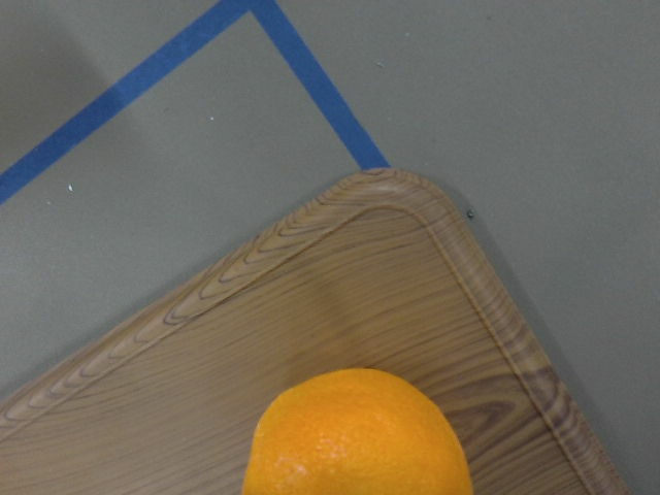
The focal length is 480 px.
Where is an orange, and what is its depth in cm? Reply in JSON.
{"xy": [352, 432], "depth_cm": 13.6}
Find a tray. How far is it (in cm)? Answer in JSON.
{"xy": [374, 277], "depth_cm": 17.9}
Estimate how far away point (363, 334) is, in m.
0.181
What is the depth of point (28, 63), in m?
0.196
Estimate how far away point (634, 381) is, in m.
0.191
